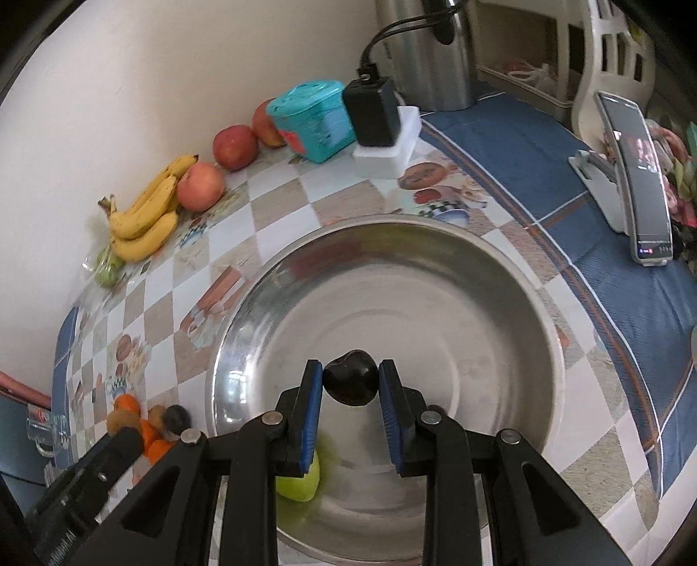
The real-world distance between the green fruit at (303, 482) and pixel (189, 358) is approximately 0.172 m.
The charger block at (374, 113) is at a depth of 0.194 m.
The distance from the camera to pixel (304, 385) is 0.100 m.
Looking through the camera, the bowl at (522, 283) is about 0.135 m away.
